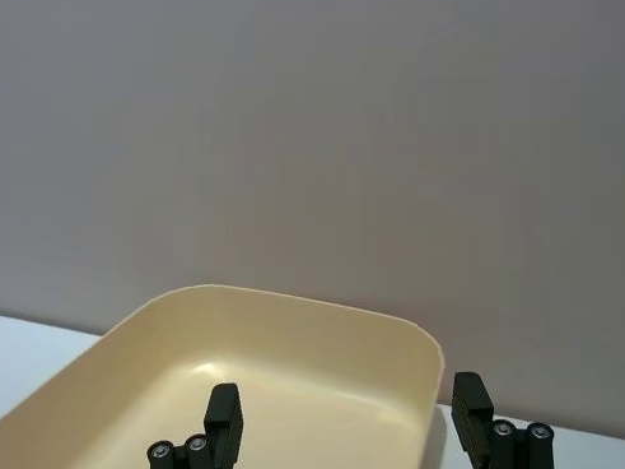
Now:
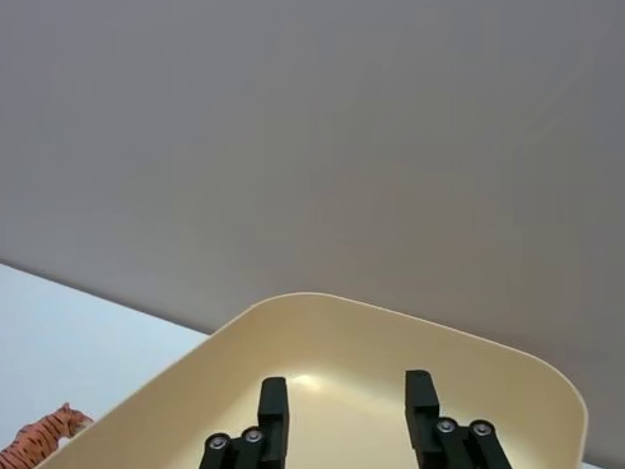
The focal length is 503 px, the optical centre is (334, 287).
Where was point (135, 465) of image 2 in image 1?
[37, 467]
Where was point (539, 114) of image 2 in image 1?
[370, 107]
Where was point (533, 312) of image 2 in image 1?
[396, 282]
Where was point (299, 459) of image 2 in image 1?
hidden
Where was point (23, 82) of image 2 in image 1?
out of view
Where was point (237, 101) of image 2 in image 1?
[106, 110]
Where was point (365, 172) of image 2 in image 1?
[233, 169]
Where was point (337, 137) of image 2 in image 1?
[203, 138]
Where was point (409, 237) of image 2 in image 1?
[281, 225]
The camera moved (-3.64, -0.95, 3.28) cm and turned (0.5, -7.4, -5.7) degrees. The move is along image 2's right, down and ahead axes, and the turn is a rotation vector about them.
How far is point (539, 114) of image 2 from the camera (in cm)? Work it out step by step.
In image 1: (370, 107)
Lens distortion: small
Without the rotation = (370, 107) rotated by (-0.5, 7.4, 5.7) degrees = (454, 116)
Parallax in x = 454 - 539 = -85 px
Pixels from centre = 454 - 334 = 120 px
Depth = (focal length · move right - pixels from centre · move ahead) / parallax = (503 · (-3.64) - 120 · 3.28) / (-85) = (-1830.92 - 393.6) / (-85) = -2224.52 / (-85) = 26.2 cm
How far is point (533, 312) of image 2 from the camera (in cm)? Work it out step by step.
In image 1: (396, 282)
Lens distortion: small
Without the rotation = (396, 282) rotated by (-0.5, 7.4, 5.7) degrees = (463, 296)
Parallax in x = 463 - 533 = -70 px
Pixels from centre = 463 - 334 = 129 px
Depth = (focal length · move right - pixels from centre · move ahead) / parallax = (503 · (-3.64) - 129 · 3.28) / (-70) = (-1830.92 - 423.12) / (-70) = -2254.04 / (-70) = 32.2 cm
